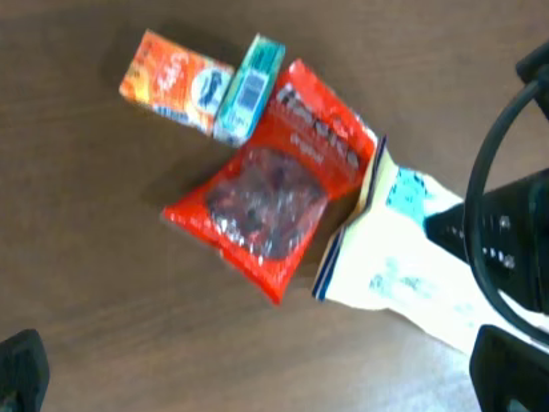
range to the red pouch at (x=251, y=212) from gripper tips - 23.2 centimeters
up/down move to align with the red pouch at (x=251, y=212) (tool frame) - down 8.1 centimeters
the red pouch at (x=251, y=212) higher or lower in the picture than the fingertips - higher
